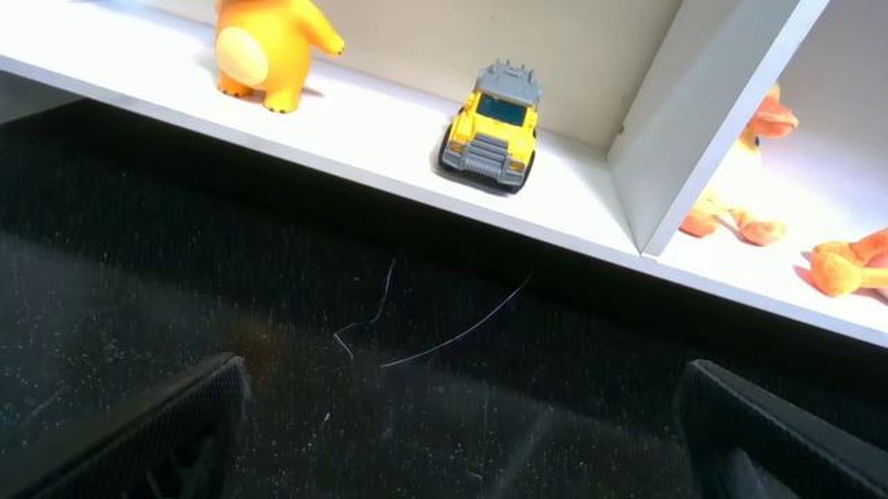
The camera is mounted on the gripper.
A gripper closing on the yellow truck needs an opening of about 2.1 inches.
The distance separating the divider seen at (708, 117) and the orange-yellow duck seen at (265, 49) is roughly 11.3 inches.
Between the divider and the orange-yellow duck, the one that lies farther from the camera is the orange-yellow duck.
